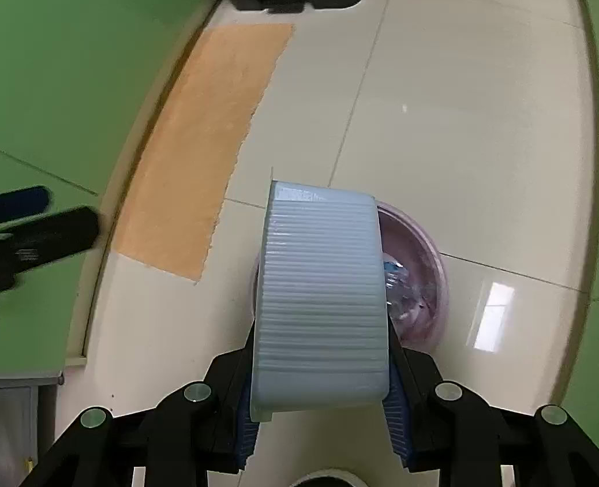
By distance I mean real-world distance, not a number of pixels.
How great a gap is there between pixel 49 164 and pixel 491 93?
0.833 metres

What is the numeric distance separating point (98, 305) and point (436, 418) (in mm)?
841

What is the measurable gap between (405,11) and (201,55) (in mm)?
499

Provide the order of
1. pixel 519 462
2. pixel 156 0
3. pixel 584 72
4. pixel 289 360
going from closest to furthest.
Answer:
pixel 519 462, pixel 289 360, pixel 584 72, pixel 156 0

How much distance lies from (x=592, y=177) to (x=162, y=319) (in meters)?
0.856

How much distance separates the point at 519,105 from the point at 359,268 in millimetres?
612

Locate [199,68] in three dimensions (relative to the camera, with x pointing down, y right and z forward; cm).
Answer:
(-42.3, -24.9, 76.6)

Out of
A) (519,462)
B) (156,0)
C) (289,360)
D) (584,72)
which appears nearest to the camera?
(519,462)

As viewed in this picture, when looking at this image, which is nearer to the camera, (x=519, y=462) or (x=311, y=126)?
(x=519, y=462)

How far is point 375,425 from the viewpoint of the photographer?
50.6 cm

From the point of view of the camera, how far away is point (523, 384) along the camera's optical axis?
0.444m

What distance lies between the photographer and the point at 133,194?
2.468 ft

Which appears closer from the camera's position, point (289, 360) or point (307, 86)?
point (289, 360)

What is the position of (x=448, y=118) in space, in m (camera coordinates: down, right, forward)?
(-0.220, 0.260, 0.557)

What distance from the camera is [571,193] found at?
466 mm

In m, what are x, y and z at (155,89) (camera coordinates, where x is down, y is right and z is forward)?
(-0.362, -0.346, 0.737)

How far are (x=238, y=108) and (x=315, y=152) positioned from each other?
211mm

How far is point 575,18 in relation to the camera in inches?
19.48

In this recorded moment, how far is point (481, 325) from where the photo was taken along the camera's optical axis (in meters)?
0.485

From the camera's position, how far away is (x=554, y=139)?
1.602 ft

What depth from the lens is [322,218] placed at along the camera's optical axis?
11.5 cm

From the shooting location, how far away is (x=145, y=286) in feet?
2.279

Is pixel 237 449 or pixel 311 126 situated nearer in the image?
pixel 237 449
